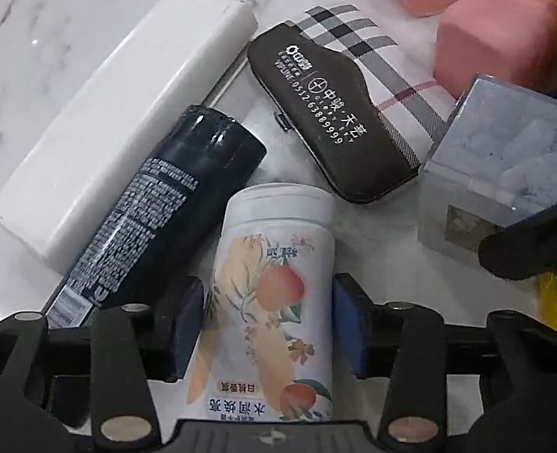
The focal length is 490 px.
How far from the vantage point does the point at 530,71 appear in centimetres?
15.7

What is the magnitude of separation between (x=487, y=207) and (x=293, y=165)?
95 millimetres

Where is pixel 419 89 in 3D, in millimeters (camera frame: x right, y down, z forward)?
(56, -53, 181)

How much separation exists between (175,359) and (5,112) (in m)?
0.254

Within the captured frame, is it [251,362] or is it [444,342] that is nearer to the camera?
[444,342]

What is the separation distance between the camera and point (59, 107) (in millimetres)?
266

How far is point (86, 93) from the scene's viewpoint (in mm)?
217

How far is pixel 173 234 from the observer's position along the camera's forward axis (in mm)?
174

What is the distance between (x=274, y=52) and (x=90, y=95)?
9.0cm

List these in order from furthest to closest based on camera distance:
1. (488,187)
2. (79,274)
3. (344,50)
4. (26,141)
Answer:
(26,141), (344,50), (79,274), (488,187)

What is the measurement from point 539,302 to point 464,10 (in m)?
0.110

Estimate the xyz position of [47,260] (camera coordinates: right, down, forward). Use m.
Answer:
(-0.091, 0.015, 0.179)

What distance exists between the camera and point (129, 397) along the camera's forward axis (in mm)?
72

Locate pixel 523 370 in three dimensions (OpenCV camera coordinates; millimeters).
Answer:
(41, 25, 74)

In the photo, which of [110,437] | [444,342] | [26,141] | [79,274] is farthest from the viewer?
[26,141]

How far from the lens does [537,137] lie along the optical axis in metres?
0.132

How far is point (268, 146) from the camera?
8.42 inches

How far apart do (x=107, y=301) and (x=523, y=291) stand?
0.475 ft

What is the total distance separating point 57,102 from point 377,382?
0.778 feet

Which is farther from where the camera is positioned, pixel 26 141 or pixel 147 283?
pixel 26 141

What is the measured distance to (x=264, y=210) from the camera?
159mm

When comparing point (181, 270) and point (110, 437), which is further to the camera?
point (181, 270)

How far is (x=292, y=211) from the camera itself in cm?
15.8
